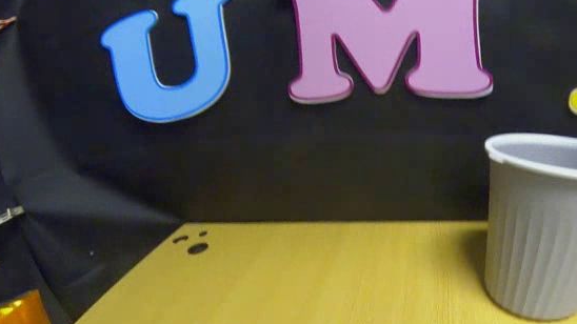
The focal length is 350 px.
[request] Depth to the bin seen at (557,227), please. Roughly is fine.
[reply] Approx. 29cm.
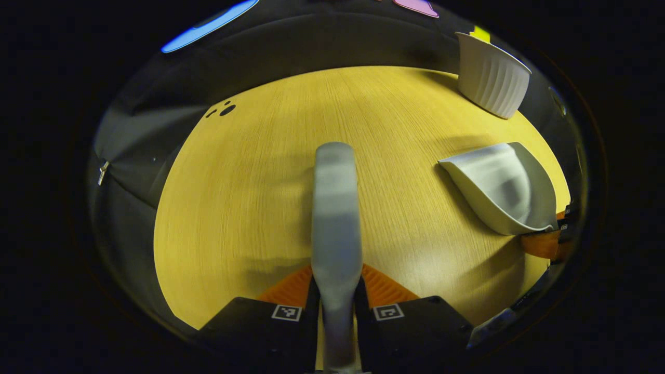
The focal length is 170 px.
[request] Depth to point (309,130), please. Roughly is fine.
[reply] Approx. 24cm.
